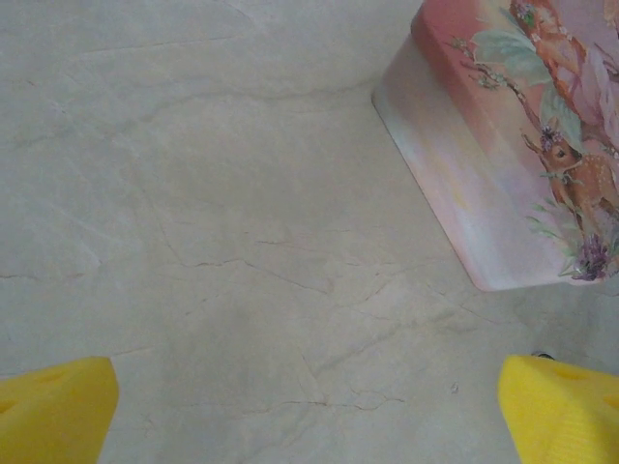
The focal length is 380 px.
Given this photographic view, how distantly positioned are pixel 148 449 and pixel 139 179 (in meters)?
0.158

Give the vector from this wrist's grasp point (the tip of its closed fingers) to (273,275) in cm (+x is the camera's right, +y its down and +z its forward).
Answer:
(-2.0, -0.8, 14.9)

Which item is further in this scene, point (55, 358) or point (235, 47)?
point (235, 47)

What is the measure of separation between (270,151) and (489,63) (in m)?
0.142

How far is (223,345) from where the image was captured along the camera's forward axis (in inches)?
8.92

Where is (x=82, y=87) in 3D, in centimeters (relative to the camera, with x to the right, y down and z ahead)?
(-14.5, -9.6, 24.7)

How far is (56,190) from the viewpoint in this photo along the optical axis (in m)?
0.229

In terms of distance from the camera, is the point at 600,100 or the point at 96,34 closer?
the point at 600,100

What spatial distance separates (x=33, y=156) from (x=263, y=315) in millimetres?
172

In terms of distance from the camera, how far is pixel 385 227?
0.265 m

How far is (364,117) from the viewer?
283 mm

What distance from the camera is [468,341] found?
25.7cm

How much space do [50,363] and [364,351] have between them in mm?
181

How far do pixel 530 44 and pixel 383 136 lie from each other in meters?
0.104

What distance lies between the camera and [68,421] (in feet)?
0.252

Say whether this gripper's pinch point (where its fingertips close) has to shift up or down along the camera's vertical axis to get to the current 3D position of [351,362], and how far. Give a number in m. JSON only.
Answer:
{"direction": "down", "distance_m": 0.047}

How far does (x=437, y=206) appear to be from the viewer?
0.882 ft

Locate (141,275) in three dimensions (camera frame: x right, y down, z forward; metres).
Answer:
(-0.097, 0.025, 0.227)

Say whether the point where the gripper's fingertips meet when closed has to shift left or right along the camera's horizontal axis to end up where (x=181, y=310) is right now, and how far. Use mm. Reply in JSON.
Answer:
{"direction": "left", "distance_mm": 74}

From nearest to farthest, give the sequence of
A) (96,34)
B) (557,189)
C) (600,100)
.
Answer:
(557,189), (600,100), (96,34)

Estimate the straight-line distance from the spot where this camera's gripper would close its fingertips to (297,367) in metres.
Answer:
0.147

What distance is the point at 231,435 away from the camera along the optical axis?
21.6 centimetres

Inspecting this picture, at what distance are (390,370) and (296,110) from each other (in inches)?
7.45

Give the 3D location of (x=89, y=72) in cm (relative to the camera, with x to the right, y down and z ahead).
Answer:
(-14.3, -10.7, 25.0)

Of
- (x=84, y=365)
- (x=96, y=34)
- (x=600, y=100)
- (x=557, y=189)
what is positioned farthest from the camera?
(x=96, y=34)

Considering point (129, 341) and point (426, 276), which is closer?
point (129, 341)

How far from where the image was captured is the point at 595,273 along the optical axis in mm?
186
